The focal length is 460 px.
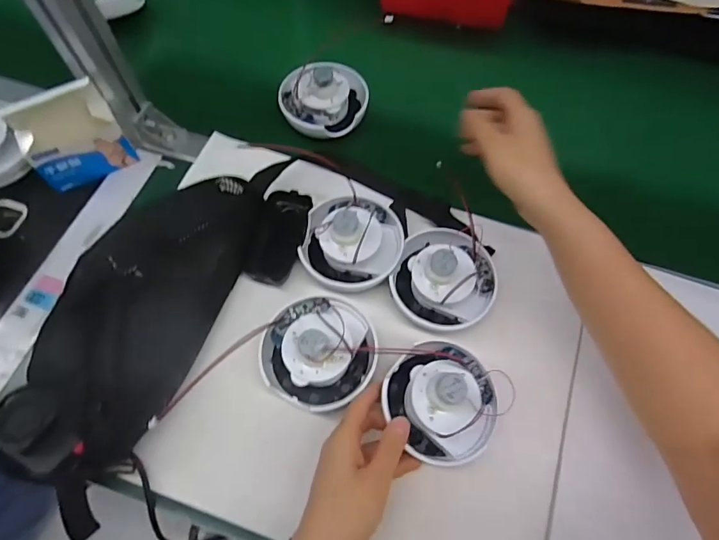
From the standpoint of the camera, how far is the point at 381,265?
1.576ft

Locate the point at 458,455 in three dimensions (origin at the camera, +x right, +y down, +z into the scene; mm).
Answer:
(88, 163, 400)

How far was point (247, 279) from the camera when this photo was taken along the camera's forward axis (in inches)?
19.55

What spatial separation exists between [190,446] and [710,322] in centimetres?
56.7

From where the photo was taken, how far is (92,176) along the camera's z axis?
563mm

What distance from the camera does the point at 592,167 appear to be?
1302 mm

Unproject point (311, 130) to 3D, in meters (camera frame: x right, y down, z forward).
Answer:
(-0.058, -0.171, 0.566)

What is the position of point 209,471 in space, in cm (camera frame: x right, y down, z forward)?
(-13.5, 18.3, 42.4)

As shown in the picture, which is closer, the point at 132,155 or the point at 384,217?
the point at 384,217

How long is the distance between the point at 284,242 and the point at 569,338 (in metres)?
0.32

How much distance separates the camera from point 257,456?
43.2 cm

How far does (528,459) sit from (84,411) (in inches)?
15.87

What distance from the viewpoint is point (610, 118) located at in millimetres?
1185

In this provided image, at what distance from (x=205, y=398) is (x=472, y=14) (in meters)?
0.64

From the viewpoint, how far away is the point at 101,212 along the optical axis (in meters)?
0.53

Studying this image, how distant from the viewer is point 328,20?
2.646 feet

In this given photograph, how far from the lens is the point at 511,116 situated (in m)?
0.41

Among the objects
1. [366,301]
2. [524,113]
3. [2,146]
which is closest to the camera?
[524,113]

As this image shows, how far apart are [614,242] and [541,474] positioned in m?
0.22

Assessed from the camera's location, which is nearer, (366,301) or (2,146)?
(366,301)

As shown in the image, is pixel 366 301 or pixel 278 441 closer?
pixel 278 441

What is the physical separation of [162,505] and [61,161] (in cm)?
37.9

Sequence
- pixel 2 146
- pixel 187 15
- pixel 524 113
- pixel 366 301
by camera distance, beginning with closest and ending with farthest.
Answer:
pixel 524 113, pixel 366 301, pixel 2 146, pixel 187 15
